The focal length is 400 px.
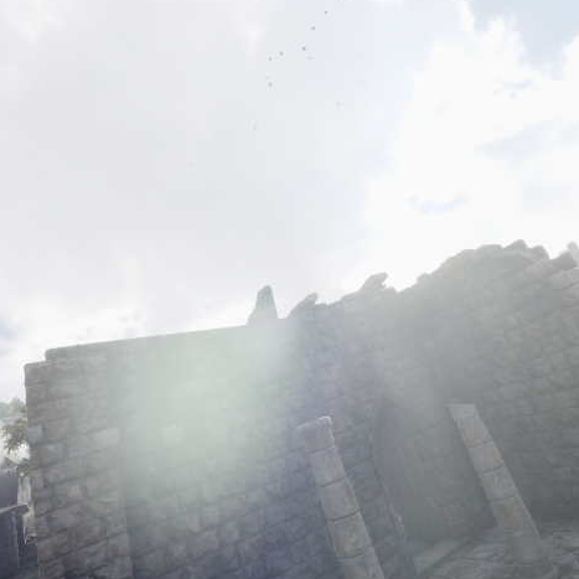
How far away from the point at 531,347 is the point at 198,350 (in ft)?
26.1

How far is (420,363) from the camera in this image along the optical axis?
38.7 ft

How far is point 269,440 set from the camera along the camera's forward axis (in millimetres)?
8954

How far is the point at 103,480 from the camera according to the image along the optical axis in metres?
7.06

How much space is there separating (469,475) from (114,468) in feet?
29.7

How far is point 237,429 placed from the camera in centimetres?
877

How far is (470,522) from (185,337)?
28.7 ft

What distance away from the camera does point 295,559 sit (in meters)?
8.04

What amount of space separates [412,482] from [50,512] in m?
8.72

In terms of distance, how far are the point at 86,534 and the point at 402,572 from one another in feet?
22.2

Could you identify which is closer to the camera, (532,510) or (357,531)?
(357,531)

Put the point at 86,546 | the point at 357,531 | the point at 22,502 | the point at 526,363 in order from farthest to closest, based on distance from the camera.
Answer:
the point at 22,502
the point at 526,363
the point at 86,546
the point at 357,531

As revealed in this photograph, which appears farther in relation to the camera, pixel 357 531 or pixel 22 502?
pixel 22 502

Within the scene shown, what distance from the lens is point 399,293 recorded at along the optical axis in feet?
42.4

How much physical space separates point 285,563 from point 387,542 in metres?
2.59

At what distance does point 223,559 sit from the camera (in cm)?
753

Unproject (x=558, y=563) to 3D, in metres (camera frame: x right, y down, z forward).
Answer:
(5.18, 5.30, 7.27)

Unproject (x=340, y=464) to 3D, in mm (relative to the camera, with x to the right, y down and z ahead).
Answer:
(817, 2806, 6200)

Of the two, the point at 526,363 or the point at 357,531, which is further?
the point at 526,363

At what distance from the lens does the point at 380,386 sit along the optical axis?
10.9 metres

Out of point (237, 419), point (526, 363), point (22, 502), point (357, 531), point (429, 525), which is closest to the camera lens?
point (357, 531)

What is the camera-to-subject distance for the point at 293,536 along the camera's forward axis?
8.23 metres

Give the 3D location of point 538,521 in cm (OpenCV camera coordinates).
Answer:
(609, 570, 928)
